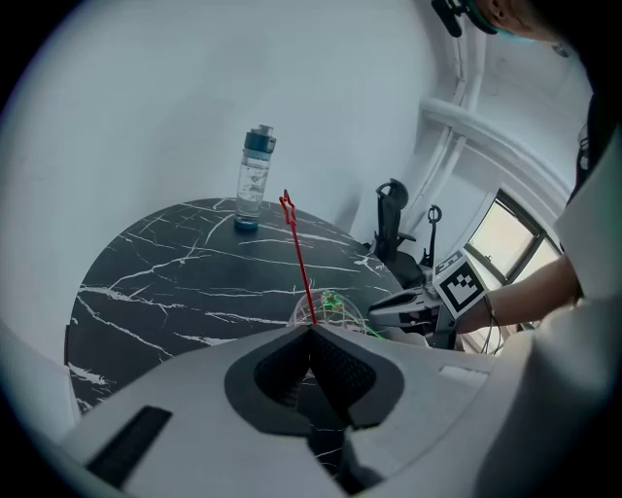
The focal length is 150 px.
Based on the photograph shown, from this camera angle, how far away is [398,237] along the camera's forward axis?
1.376 meters

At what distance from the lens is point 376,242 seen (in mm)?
1154

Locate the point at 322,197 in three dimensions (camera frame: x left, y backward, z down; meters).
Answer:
(-0.087, -1.015, -0.374)

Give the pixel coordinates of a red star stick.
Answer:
[297, 254]

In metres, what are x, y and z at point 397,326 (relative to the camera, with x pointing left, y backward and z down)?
(-0.149, -0.211, 0.130)

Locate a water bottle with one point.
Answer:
(252, 185)

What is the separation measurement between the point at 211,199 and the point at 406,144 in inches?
73.84

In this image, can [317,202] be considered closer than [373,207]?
Yes

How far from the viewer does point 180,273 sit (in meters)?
0.216

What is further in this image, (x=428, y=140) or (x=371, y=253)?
(x=428, y=140)

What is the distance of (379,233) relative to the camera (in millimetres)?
1186

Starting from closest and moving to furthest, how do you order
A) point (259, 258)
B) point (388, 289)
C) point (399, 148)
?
point (259, 258) → point (388, 289) → point (399, 148)

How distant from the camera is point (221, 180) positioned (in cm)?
52.4

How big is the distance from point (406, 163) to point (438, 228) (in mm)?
870

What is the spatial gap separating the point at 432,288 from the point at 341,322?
17.0 cm

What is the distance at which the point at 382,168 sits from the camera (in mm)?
1220

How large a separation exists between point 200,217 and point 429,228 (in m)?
2.029

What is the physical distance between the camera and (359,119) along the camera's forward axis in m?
0.746

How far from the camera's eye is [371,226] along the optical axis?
72.17 inches
